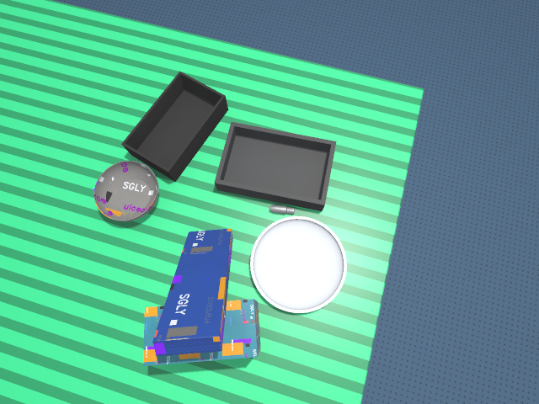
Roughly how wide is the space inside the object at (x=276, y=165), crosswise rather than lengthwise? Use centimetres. 9.7
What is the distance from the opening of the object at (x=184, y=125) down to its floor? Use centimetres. 4.1
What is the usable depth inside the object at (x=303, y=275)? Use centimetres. 1.3
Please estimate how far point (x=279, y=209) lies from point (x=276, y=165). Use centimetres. 8.0
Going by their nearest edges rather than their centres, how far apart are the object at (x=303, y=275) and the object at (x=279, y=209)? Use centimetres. 0.9
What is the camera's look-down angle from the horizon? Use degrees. 73
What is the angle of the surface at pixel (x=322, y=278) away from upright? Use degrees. 89
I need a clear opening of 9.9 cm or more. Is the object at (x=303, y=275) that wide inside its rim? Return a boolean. True
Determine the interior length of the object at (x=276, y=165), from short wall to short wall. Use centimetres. 16.4
